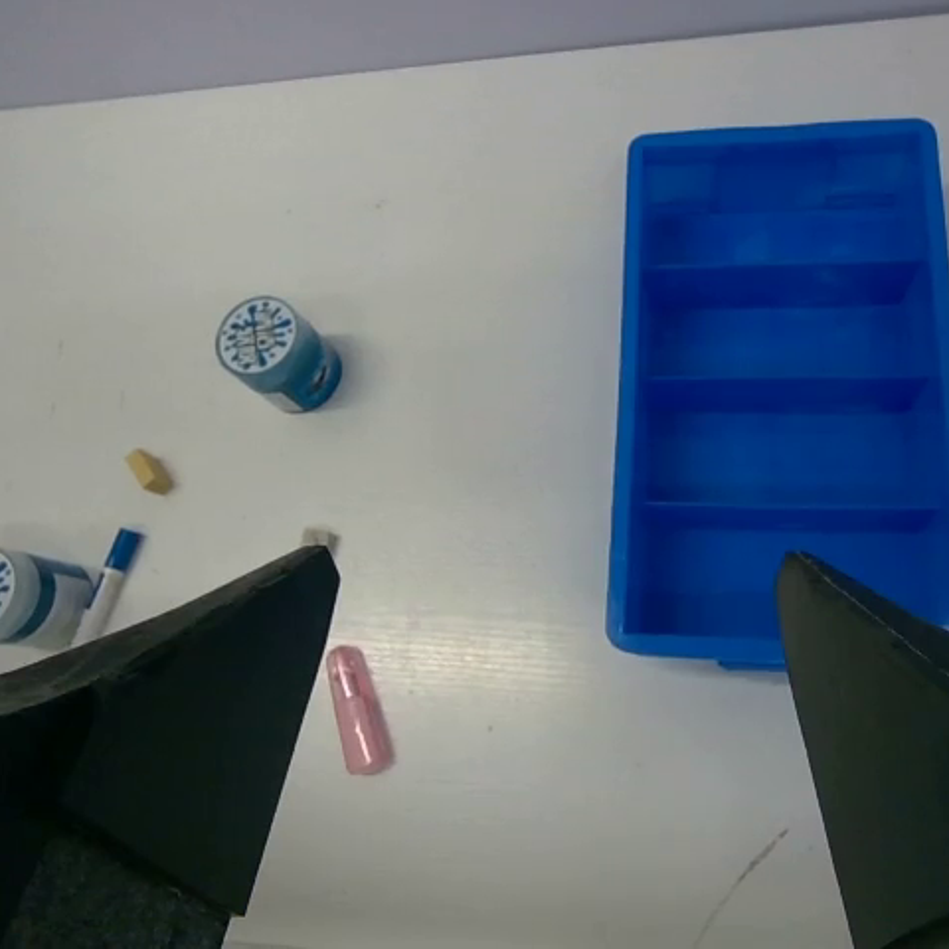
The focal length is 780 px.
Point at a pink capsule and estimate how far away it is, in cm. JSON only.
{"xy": [356, 710], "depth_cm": 51.9}
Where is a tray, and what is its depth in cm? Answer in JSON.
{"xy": [781, 135], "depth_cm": 51.3}
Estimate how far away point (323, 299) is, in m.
0.627
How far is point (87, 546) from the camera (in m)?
0.591
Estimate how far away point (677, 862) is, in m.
0.470
